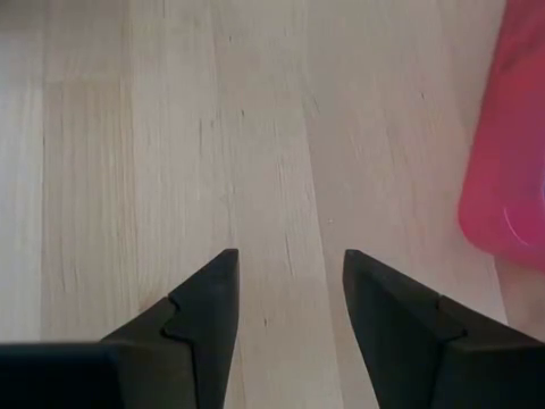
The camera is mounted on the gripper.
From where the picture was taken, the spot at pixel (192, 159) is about 19.5 centimeters away.
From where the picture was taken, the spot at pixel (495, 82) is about 21.2 centimeters away.
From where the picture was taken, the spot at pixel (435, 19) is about 22.8 centimeters away.
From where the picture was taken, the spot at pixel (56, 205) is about 18.3 centimeters away.
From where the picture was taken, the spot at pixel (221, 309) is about 7.8 centimeters away.
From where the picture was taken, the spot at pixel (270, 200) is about 19.5 centimeters away.
